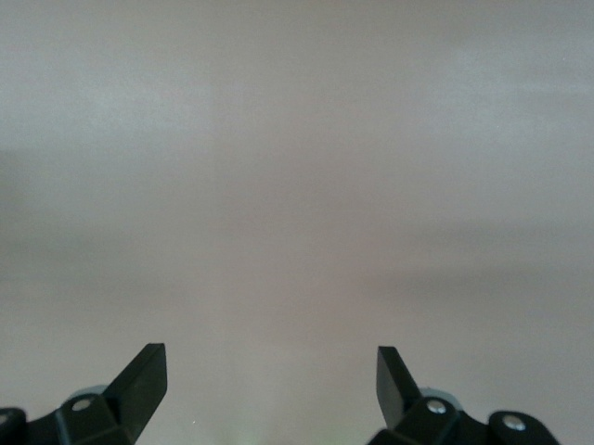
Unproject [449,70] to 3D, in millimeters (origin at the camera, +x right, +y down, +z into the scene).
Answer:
(219, -223, 519)

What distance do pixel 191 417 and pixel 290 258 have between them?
0.347 meters

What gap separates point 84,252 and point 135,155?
184 millimetres

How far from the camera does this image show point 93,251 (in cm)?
58.0

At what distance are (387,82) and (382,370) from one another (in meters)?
0.476

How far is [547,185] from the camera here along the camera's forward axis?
1.797 ft

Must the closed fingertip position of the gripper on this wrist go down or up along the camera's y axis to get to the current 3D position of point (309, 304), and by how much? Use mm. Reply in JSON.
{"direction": "down", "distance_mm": 73}

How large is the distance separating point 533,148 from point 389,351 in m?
0.537

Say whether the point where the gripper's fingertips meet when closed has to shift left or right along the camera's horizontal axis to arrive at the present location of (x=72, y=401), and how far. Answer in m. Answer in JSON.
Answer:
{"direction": "left", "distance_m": 0.058}

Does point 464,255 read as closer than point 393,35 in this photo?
No

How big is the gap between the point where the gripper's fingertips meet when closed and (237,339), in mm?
472

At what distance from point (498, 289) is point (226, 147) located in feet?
1.607

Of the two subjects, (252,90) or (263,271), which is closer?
(252,90)

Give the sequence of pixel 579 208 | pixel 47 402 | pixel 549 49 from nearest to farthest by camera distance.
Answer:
pixel 549 49, pixel 579 208, pixel 47 402

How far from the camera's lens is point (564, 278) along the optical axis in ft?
1.886

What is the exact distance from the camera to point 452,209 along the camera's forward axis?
55.7 centimetres

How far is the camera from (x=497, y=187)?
21.64 inches

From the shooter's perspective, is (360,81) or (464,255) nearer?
(360,81)

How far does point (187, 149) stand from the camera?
0.547 m

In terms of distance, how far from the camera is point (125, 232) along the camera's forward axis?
0.573 meters

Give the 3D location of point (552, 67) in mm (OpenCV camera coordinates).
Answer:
(367, -227, 515)

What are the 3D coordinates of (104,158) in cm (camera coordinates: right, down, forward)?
(-30.1, -10.2, 55.1)

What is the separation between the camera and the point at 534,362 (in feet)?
1.980

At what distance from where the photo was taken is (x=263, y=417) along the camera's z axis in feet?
2.080

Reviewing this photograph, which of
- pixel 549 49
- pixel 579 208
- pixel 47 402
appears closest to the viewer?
pixel 549 49

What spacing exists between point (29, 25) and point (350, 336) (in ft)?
2.227

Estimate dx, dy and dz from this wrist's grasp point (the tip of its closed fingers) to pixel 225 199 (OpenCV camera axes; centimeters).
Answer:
(-10.4, -9.7, 39.7)
